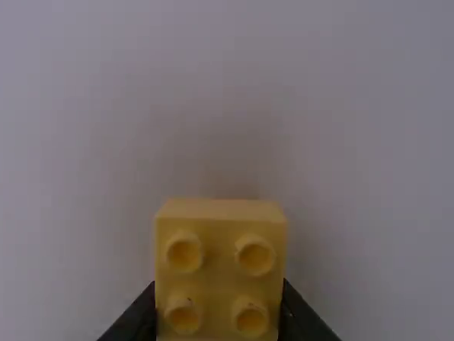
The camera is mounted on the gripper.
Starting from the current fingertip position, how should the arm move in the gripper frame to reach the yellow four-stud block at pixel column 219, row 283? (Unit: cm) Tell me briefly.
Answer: 0.0 cm to the right, 1.9 cm up and 1.5 cm back, gripper frame.
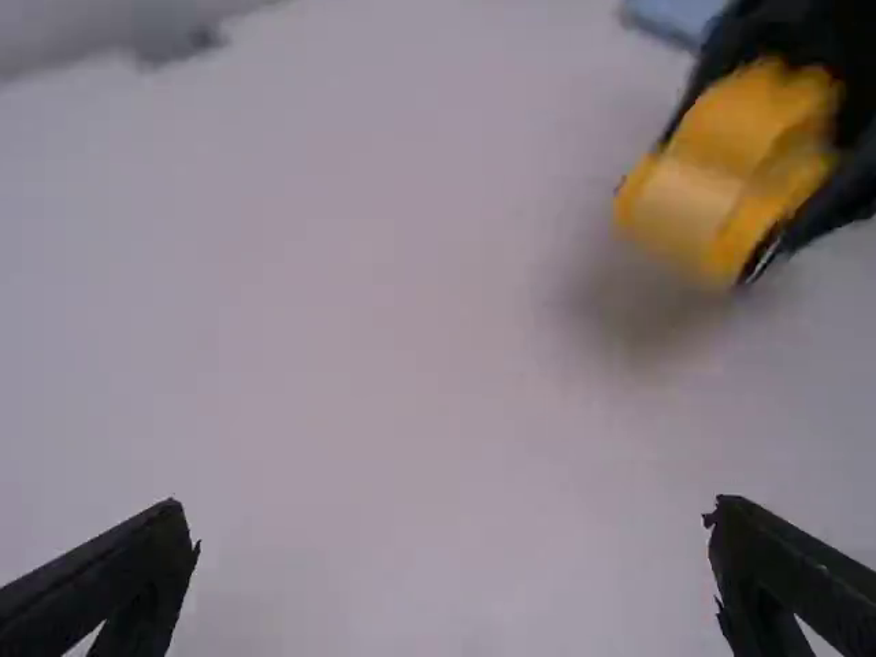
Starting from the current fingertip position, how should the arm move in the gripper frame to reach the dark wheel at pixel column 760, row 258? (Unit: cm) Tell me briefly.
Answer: 11.2 cm to the right, 1.3 cm up and 11.5 cm forward, gripper frame.
